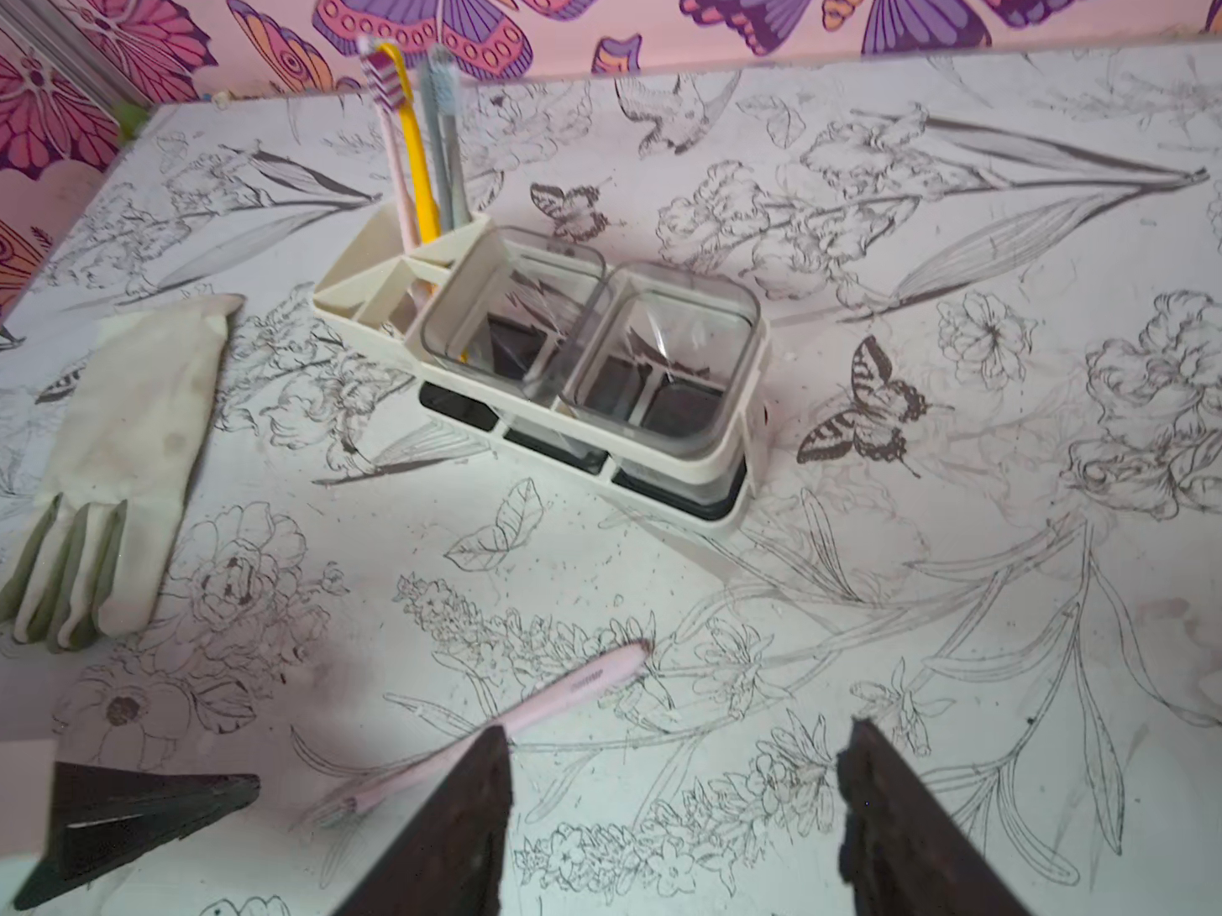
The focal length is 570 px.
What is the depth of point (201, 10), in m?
0.552
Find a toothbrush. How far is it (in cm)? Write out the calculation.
Location: (614, 667)
Edge pixels: (314, 818), (651, 650)
Size in pixels = sqrt((651 - 314)^2 + (818 - 650)^2) = 377 px
True size: about 19.4 cm
Depth = focal length * true size / size in pixels = 570 * 19.4 / 377 = 29.3 cm
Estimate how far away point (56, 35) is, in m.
0.580
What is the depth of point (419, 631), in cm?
32.7
